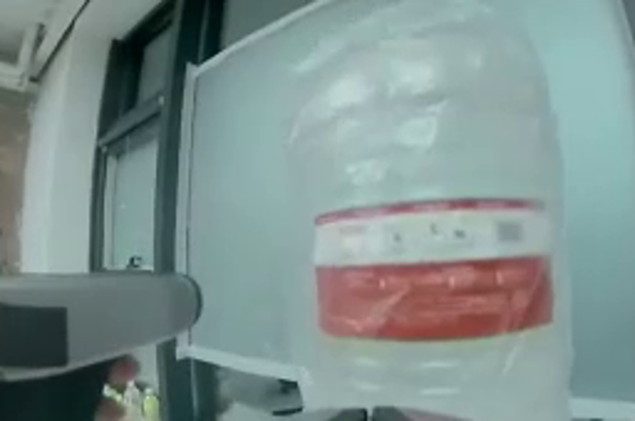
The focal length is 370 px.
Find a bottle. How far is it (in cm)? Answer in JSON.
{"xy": [430, 300], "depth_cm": 24.7}
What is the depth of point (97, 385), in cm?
11.2
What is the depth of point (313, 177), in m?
0.305
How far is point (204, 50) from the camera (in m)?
1.581
